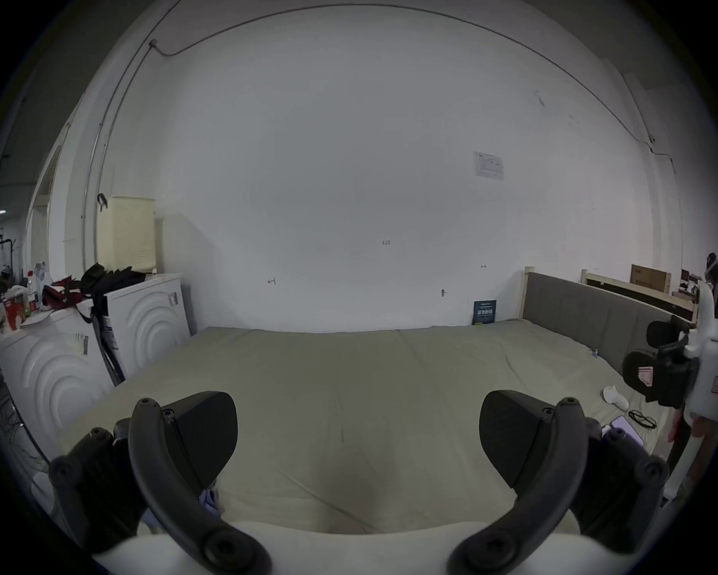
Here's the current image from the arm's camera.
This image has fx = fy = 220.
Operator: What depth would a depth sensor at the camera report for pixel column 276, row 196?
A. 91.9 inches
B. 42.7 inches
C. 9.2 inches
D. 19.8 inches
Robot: B.
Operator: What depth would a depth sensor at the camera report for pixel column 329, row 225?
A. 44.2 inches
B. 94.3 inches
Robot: A.
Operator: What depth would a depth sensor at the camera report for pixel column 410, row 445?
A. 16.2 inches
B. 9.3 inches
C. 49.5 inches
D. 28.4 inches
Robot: A.
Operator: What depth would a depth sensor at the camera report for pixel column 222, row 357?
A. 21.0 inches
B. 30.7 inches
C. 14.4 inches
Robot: B.
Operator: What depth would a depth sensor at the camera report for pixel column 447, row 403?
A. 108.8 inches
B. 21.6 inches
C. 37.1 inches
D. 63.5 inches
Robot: B.
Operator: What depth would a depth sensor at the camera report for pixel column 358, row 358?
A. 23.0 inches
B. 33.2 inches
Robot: B.
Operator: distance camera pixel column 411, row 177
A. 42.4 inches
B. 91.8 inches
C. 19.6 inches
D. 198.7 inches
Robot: A.
